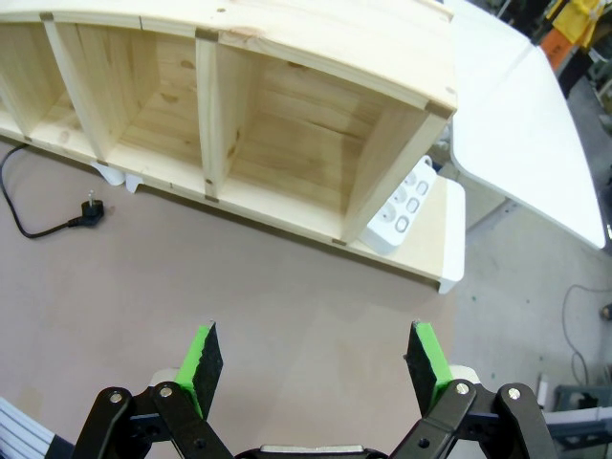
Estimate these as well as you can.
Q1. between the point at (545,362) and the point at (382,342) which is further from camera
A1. point at (545,362)

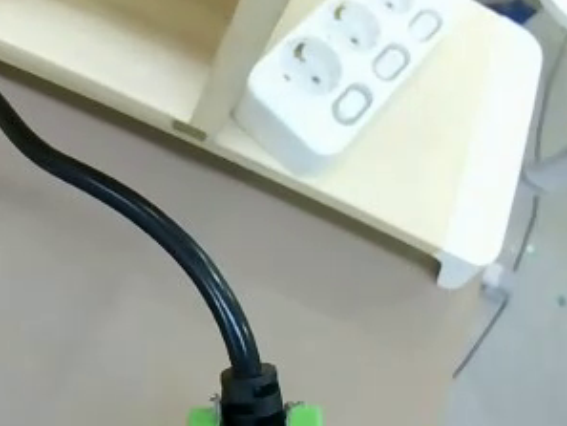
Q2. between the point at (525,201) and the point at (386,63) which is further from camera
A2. point at (525,201)

